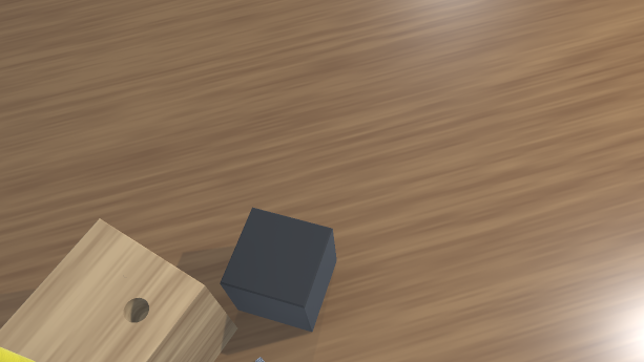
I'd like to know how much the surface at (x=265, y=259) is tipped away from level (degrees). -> 0 deg
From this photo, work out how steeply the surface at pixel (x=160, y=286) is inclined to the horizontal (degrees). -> 0 deg
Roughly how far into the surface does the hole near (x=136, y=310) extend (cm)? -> 1.7 centimetres
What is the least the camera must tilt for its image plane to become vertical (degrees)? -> 59 deg
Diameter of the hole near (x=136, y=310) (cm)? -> 1.1 centimetres
